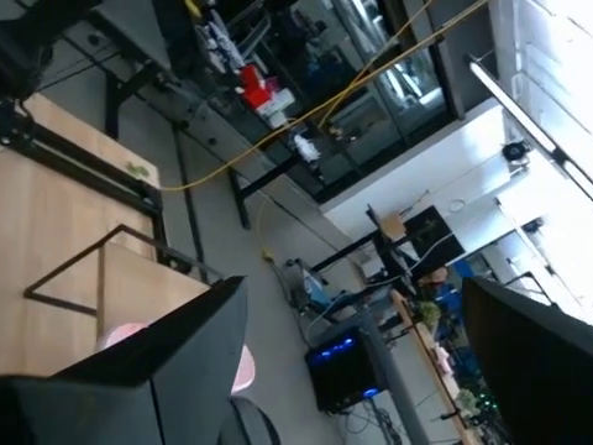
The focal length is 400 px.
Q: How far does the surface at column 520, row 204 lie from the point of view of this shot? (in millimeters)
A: Depth: 4953 mm.
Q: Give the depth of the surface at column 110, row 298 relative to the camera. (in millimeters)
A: The surface at column 110, row 298 sits about 476 mm away.
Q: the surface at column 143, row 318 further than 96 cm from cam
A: no
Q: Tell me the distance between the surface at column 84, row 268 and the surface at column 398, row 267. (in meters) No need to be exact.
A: approx 2.91 m
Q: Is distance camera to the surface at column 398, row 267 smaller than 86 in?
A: no
